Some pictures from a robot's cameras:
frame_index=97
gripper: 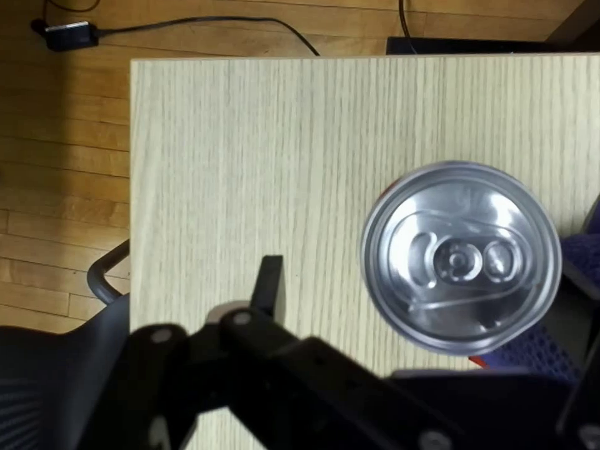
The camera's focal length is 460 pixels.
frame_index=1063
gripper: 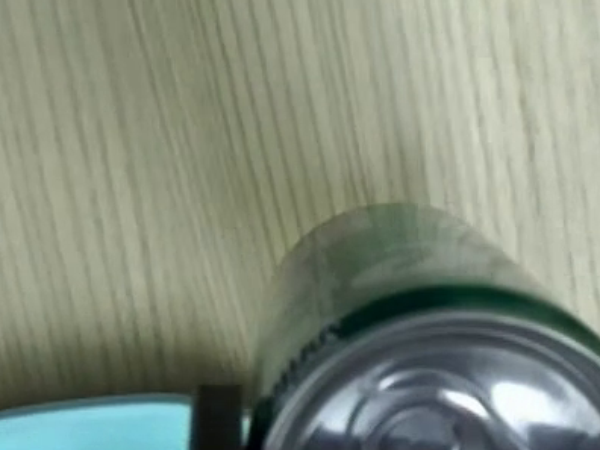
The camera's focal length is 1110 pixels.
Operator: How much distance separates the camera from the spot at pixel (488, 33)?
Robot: 290 millimeters
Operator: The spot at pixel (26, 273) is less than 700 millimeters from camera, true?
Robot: Yep
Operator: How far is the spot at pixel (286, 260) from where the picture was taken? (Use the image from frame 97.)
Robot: 245 millimeters
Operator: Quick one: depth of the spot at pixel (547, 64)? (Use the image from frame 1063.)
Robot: 292 millimeters
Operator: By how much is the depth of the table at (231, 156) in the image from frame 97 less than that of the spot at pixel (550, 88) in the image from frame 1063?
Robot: 48 millimeters
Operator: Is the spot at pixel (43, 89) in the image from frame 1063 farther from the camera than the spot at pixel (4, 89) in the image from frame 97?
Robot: Nope
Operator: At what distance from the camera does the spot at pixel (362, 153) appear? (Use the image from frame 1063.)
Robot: 296 millimeters
